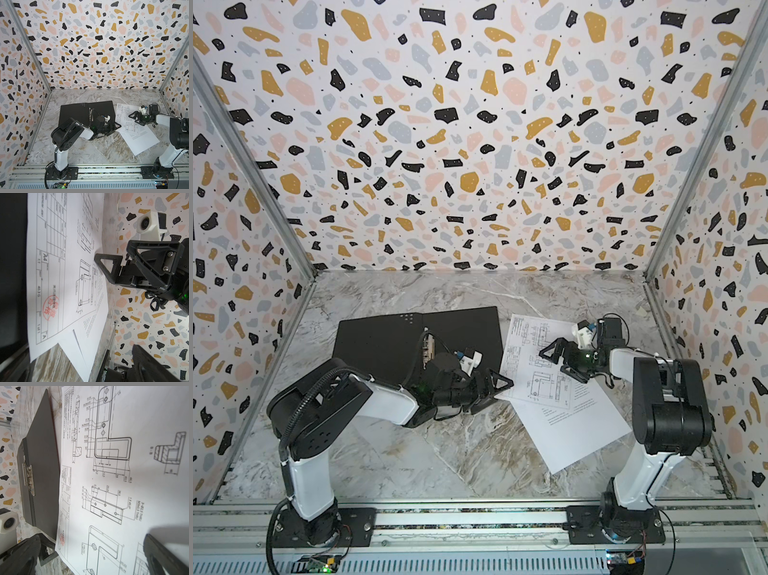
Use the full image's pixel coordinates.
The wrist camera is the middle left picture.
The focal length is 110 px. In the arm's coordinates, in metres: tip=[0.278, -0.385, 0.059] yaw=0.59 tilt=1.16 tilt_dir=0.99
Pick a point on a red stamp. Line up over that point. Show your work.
Red stamp: at (50, 307)
Going straight down, the gripper lands at: (45, 342)
Offset right in the picture ≈ 0.007 m
Offset up in the picture ≈ 0.032 m
Picture right, in the arm's axes = (cos(yaw), sin(yaw)) = (cos(0.59), sin(0.59)) = (0.831, 0.556)
Picture up, in the arm's axes = (-sin(yaw), cos(yaw)) = (-0.556, 0.831)
Move = offset right * picture right + offset up * picture up = 0.007 * (0.831, 0.556) + 0.032 * (-0.556, 0.831) = (-0.012, 0.030) m
Goal = tip + move = (0.278, -0.385) + (-0.012, 0.030) = (0.266, -0.355) m
Distance to move = sqrt((-0.012)^2 + 0.030^2) = 0.032 m
Lined up to begin with (within 0.02 m)? 0.032 >= 0.02, so no
